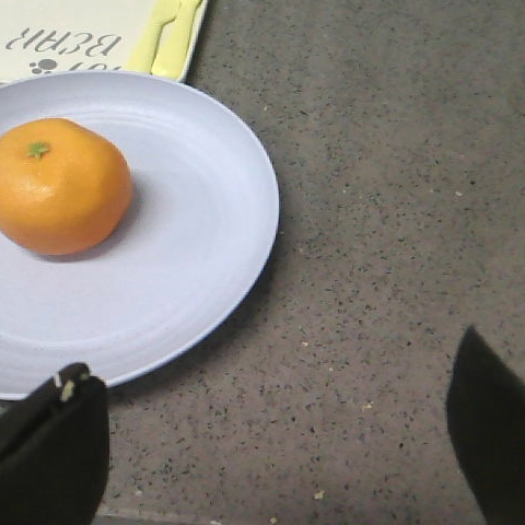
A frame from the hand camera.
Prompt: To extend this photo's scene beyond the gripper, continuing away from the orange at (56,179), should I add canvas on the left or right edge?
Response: Right

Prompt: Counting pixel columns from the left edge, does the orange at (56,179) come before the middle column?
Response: Yes

